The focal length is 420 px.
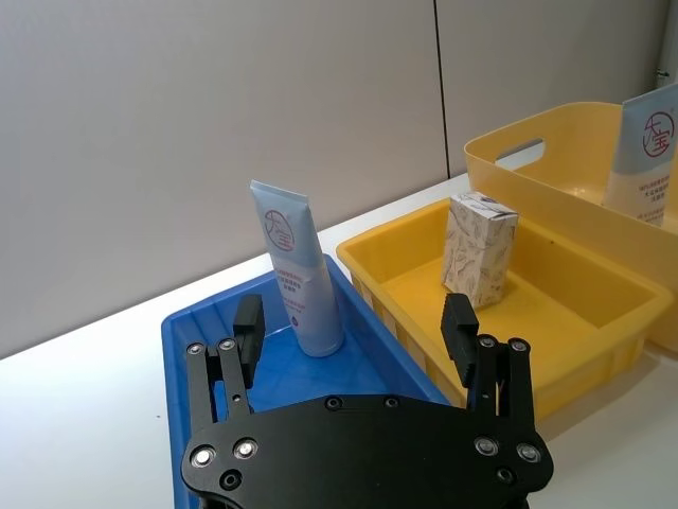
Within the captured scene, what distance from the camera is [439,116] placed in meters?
0.60

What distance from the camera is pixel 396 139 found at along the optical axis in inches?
23.20

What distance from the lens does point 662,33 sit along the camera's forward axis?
697mm

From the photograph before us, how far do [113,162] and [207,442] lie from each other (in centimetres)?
41.5

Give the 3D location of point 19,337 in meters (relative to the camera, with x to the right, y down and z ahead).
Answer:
(-0.377, 0.098, 0.488)

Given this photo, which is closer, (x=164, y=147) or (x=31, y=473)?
(x=31, y=473)

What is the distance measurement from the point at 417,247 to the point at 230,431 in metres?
0.38

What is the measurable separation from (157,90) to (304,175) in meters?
0.20

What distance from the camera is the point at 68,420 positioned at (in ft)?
1.33

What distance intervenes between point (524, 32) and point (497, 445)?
0.64 meters

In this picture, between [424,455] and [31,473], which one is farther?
[31,473]

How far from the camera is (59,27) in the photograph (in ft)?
1.21

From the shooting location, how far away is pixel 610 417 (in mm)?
304

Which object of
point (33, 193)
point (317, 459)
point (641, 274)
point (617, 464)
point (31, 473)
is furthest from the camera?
point (33, 193)

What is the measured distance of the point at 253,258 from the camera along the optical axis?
58.1cm

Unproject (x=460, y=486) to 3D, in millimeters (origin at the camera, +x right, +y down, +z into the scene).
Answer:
(29, 55, 98)

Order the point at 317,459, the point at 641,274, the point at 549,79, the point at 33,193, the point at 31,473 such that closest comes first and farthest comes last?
1. the point at 317,459
2. the point at 641,274
3. the point at 31,473
4. the point at 33,193
5. the point at 549,79

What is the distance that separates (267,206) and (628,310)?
0.29 metres

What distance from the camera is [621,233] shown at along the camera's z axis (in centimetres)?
30.9

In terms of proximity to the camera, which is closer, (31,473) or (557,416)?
(557,416)

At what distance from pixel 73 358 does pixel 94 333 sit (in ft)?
0.13

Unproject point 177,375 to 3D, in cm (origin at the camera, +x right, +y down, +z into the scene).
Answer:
(-13.2, 9.9, 34.1)

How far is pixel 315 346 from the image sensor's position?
0.39 metres
